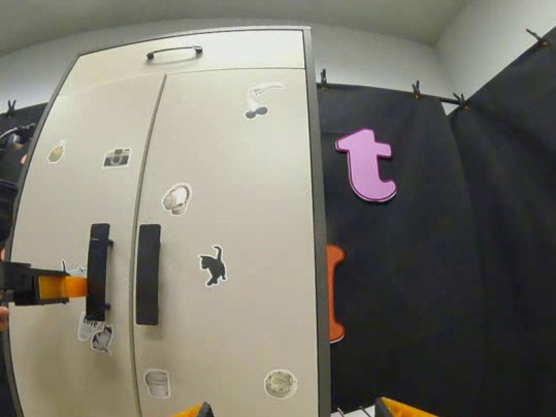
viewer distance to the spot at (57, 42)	163.7 cm
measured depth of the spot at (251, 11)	178.2 cm
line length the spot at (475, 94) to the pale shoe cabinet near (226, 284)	116.3 cm
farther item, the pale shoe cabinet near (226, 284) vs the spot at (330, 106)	The spot at (330, 106)
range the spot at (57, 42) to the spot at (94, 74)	185.5 cm
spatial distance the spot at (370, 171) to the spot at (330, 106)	33.0 cm
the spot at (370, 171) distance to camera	104.8 cm
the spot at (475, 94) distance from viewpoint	100.8 cm
